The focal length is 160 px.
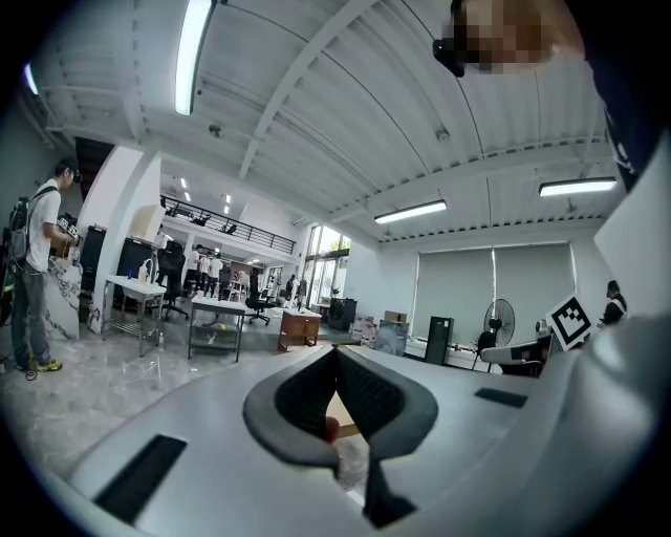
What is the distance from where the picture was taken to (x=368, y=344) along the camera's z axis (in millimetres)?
3426

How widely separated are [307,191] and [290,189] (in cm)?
32.4

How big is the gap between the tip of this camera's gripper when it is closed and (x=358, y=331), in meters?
3.939

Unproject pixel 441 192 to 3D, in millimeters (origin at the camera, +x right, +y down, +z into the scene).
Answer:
(1679, -1188, 2052)

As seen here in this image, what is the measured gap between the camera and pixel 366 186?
7.601 ft

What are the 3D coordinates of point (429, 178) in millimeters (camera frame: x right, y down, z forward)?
(1294, -1222, 1796)

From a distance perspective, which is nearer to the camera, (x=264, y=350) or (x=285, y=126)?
(x=285, y=126)

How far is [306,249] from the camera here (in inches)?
238.38

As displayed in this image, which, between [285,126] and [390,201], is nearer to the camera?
[285,126]

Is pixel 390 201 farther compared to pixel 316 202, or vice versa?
pixel 316 202

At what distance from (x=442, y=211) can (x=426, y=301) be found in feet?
6.970

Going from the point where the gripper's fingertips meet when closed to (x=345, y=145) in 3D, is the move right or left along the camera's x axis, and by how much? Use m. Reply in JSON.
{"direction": "right", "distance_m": 0.129}

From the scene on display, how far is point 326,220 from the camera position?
10.884 feet

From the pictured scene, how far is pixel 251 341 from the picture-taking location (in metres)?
2.372

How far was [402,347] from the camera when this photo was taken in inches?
124.80

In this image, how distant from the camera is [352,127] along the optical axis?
138.0cm

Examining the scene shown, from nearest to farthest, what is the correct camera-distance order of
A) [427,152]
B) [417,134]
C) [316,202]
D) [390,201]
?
[417,134], [427,152], [390,201], [316,202]

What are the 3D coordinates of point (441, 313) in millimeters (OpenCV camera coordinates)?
(2493, 1036, 3184)

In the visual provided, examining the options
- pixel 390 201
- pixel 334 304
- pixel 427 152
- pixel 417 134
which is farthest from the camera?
pixel 334 304

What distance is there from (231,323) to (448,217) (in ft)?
14.339

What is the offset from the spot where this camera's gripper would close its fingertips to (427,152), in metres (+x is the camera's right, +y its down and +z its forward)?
(1.097, -1.433, 1.362)

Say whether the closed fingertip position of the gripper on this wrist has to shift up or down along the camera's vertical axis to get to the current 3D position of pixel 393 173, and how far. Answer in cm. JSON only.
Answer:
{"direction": "up", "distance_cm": 139.2}

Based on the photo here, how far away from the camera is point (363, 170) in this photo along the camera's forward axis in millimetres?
2015

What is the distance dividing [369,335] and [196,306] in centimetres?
336.3

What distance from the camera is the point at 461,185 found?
1.777m

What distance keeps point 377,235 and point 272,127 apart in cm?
345.1

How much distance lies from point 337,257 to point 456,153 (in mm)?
4725
